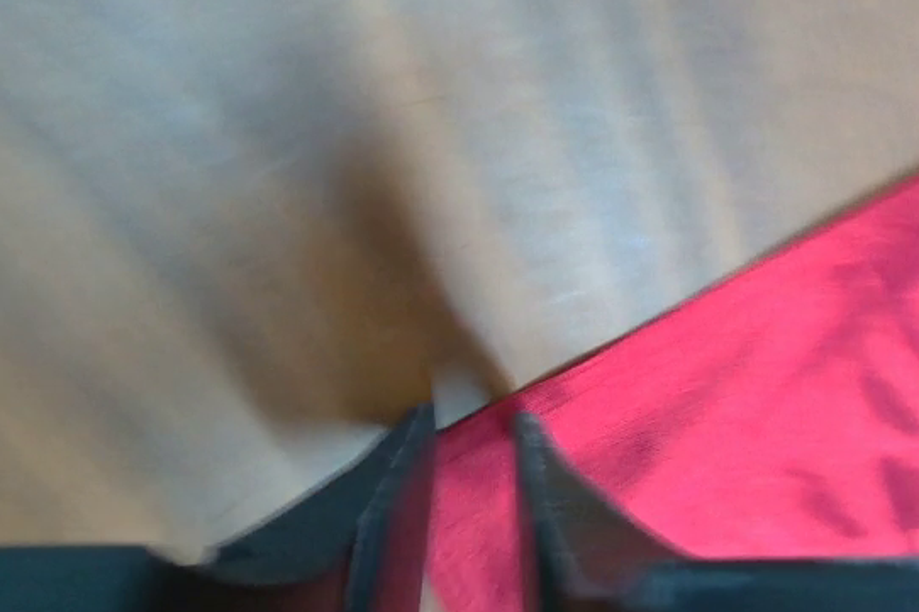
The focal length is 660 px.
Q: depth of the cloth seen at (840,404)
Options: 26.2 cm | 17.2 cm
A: 17.2 cm
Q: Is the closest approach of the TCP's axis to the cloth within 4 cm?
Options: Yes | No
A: No
